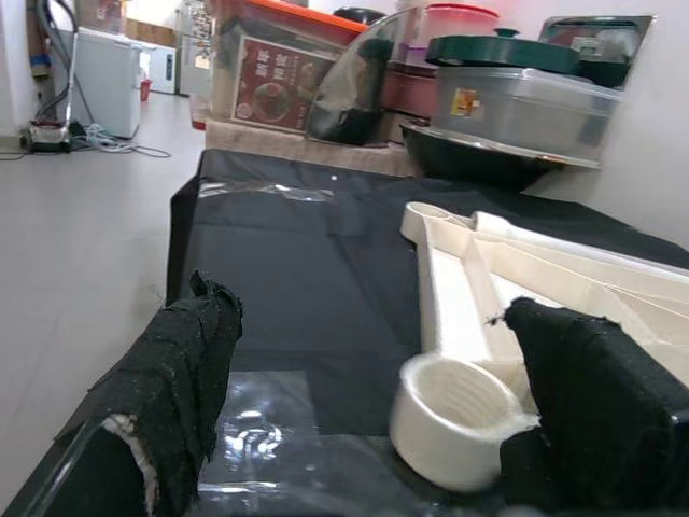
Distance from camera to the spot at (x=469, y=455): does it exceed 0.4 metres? No
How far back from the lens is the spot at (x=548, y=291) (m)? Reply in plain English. Relative to the camera, the spot at (x=548, y=291) sits at a depth of 0.439 metres.
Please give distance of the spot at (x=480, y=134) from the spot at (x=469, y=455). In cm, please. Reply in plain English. Between the spot at (x=480, y=134) and the spot at (x=469, y=455), the distance is 81.1 centimetres.
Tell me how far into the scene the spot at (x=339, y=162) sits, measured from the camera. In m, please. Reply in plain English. Seen from the camera, the spot at (x=339, y=162) lies at a depth of 1.133 metres.
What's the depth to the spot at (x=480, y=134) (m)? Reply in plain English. The spot at (x=480, y=134) has a depth from the camera of 0.894 metres.
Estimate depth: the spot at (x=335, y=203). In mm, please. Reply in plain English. The spot at (x=335, y=203) has a depth from the camera of 587 millimetres.
